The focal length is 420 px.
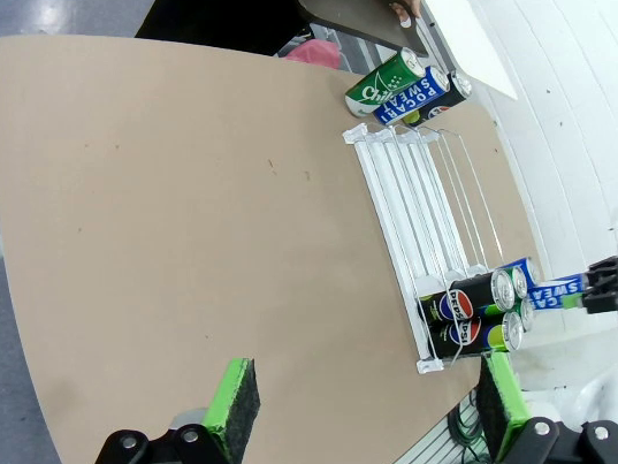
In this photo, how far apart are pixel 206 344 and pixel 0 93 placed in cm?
32.4

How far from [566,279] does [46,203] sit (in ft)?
2.374

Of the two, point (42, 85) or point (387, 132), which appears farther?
point (387, 132)

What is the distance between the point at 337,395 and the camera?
1.556 ft

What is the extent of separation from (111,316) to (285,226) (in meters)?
0.232

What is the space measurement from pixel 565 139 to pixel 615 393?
1.360 m

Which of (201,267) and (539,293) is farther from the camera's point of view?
(539,293)

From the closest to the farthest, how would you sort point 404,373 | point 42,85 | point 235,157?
point 42,85 → point 235,157 → point 404,373

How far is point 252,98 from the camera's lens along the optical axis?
518 mm

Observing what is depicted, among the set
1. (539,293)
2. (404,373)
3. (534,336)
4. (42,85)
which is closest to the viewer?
(42,85)

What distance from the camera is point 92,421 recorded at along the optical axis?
11.62 inches

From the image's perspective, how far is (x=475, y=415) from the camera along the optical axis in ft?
2.969

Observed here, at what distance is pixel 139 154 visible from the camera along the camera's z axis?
15.56 inches

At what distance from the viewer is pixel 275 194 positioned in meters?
0.498

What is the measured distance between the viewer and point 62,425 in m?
0.277

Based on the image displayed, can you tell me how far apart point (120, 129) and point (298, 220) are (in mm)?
236

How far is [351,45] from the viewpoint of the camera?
2185 millimetres

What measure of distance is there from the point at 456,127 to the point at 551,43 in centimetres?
127.0

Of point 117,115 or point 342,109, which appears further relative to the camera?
point 342,109

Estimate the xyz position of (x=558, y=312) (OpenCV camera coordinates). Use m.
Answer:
(1.303, 0.417, 1.877)

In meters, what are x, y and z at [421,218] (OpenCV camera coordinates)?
(0.189, -0.023, 0.682)

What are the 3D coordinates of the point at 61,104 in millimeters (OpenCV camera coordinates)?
(-245, -127, 349)

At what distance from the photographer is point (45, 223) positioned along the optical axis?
31.6 centimetres
